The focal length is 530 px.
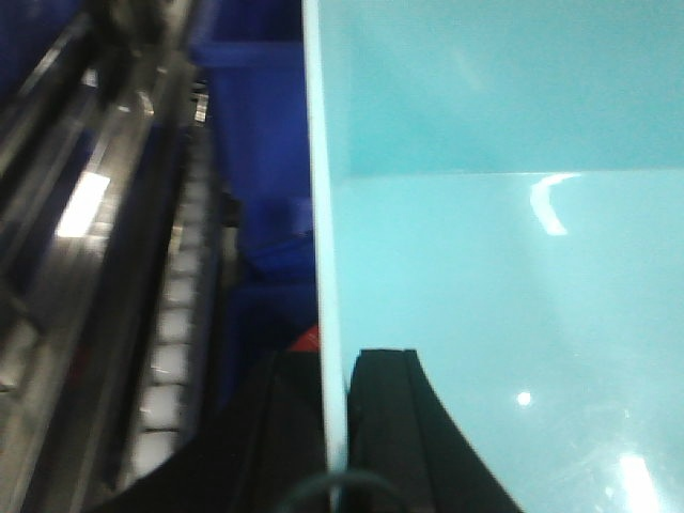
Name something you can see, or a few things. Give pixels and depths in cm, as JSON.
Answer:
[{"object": "blue bin", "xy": [481, 321], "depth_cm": 21.7}, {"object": "blurred roller track", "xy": [172, 321], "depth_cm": 47.7}]

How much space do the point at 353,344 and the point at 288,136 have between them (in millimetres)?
336

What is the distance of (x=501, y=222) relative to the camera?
233 millimetres

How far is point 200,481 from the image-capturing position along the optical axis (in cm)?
7.0

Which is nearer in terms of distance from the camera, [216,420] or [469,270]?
[216,420]

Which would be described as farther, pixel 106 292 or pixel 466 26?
pixel 106 292

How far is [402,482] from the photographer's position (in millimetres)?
72

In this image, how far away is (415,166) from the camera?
0.795ft

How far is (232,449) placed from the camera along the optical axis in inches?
3.03

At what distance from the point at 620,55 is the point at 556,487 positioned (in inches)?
7.10

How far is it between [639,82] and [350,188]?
0.137 m

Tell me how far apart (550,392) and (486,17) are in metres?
0.157

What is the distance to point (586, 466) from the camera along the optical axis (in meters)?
0.196

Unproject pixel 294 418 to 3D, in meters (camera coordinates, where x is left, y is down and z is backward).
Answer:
(0.006, 0.031, -0.088)

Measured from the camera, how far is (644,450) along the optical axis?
0.199m

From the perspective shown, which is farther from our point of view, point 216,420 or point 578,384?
point 578,384

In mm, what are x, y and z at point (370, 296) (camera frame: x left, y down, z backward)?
(-17, 28, -226)

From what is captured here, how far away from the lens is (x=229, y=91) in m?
0.483
